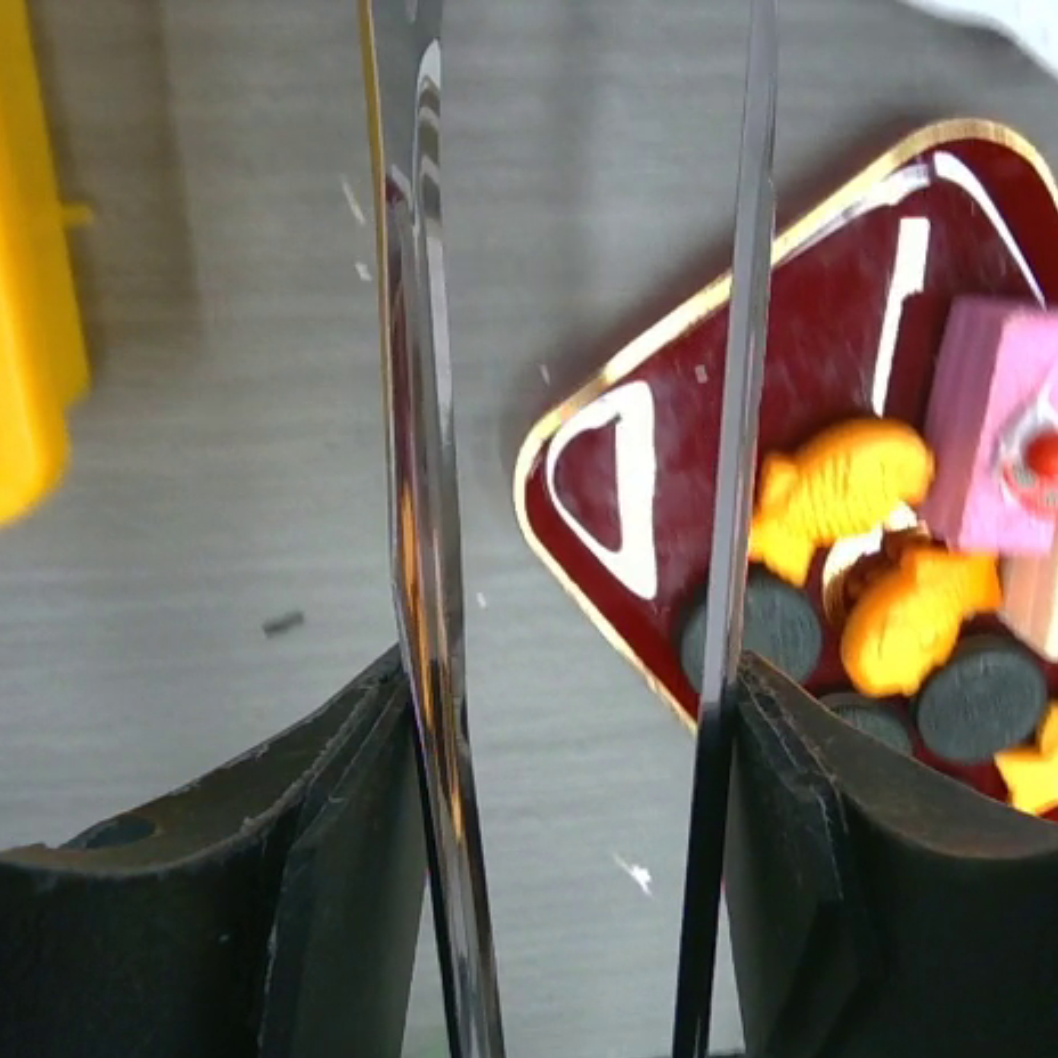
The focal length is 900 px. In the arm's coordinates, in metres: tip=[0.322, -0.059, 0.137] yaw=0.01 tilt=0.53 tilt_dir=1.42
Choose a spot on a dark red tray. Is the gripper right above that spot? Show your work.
Dark red tray: pixel (1004, 240)
Spot straight below the gripper: (545, 474)
Gap right in the image ≈ 0.131 m
Gap up in the image ≈ 0.064 m
Image right, in the arm's axes = (cos(yaw), sin(yaw)) = (cos(0.01), sin(0.01)) = (1.000, 0.010)
Image up, in the arm's axes = (-sin(yaw), cos(yaw)) = (-0.010, 1.000)
Move = gap right × image right + gap up × image up = 0.131 × (1.000, 0.010) + 0.064 × (-0.010, 1.000) = (0.130, 0.065) m
New position = tip + move = (0.322, -0.059) + (0.130, 0.065) = (0.452, 0.006) m
Distance to move = √(0.130² + 0.065²) = 0.145 m
Lined up (within 0.02 m)? 0.145 ≥ 0.02, so no
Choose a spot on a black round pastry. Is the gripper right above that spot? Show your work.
Black round pastry: pixel (986, 701)
Spot straight below the gripper: (545, 474)
Gap right in the image ≈ 0.144 m
Gap up in the image ≈ -0.079 m
Image right, in the arm's axes = (cos(yaw), sin(yaw)) = (cos(0.01), sin(0.01)) = (1.000, 0.010)
Image up, in the arm's axes = (-sin(yaw), cos(yaw)) = (-0.010, 1.000)
Move = gap right × image right + gap up × image up = 0.144 × (1.000, 0.010) + (-0.079) × (-0.010, 1.000) = (0.145, -0.078) m
New position = tip + move = (0.322, -0.059) + (0.145, -0.078) = (0.467, -0.137) m
Distance to move = √(0.145² + (-0.078)²) = 0.165 m
Lined up (within 0.02 m)? 0.165 ≥ 0.02, so no
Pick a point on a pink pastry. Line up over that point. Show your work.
Pink pastry: pixel (1015, 363)
Spot straight below the gripper: (545, 474)
Gap right in the image ≈ 0.120 m
Gap up in the image ≈ 0.035 m
Image right, in the arm's axes = (cos(yaw), sin(yaw)) = (cos(0.01), sin(0.01)) = (1.000, 0.010)
Image up, in the arm's axes = (-sin(yaw), cos(yaw)) = (-0.010, 1.000)
Move = gap right × image right + gap up × image up = 0.120 × (1.000, 0.010) + 0.035 × (-0.010, 1.000) = (0.120, 0.036) m
New position = tip + move = (0.322, -0.059) + (0.120, 0.036) = (0.442, -0.023) m
Distance to move = √(0.120² + 0.036²) = 0.125 m
Lined up before moving (within 0.02 m)? 0.125 ≥ 0.02, so no
